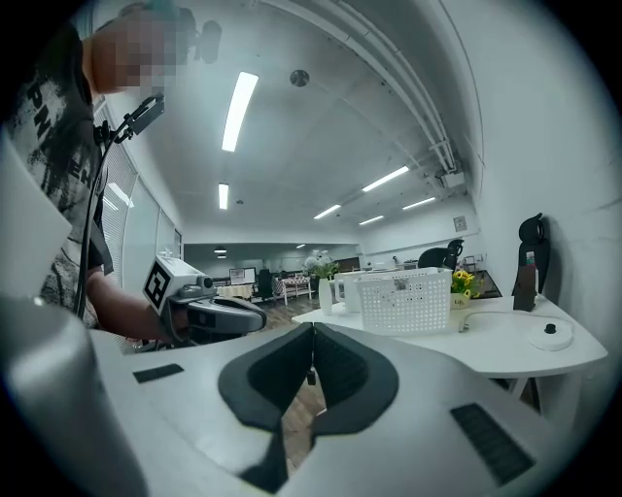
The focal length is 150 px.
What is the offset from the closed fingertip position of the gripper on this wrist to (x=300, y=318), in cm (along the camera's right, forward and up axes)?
(-6.3, 70.2, -34.7)

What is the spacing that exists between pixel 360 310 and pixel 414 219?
243.82 inches

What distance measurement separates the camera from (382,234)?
6049mm

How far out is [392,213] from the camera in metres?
5.739

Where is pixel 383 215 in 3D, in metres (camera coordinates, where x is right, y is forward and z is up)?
(3.038, 5.909, 1.481)

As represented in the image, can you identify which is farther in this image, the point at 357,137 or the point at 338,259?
the point at 338,259

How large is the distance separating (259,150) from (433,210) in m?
6.315

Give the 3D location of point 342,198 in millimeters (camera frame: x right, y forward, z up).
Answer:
(1158, 5502, 2023)

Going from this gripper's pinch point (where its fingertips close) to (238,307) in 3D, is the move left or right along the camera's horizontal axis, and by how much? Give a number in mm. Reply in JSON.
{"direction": "left", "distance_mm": 105}

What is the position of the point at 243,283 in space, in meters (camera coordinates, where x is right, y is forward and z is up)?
(-1.981, 3.922, -0.963)

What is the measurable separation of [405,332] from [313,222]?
5959 mm

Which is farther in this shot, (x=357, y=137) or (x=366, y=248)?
(x=366, y=248)

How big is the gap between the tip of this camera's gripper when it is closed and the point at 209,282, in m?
0.197

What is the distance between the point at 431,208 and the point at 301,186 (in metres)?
5.127

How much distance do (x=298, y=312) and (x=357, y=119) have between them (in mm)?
4409

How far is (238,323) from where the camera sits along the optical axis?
0.161 metres

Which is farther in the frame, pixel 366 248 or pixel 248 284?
pixel 366 248

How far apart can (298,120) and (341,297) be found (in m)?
3.015

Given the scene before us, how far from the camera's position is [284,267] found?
581.4 cm

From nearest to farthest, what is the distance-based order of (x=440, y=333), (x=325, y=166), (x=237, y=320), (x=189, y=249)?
(x=237, y=320)
(x=440, y=333)
(x=325, y=166)
(x=189, y=249)

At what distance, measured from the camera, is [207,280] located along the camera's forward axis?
21.0 cm

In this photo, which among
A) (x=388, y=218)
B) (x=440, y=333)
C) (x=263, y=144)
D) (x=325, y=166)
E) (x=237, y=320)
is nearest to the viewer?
(x=237, y=320)

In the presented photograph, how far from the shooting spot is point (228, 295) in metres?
3.487

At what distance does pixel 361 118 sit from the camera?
2.174 meters

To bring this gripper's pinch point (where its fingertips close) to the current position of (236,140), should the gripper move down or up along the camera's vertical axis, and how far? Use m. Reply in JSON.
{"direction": "up", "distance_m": 1.583}

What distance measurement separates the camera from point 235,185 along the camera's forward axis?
385.9cm

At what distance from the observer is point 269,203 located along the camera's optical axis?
5331 mm
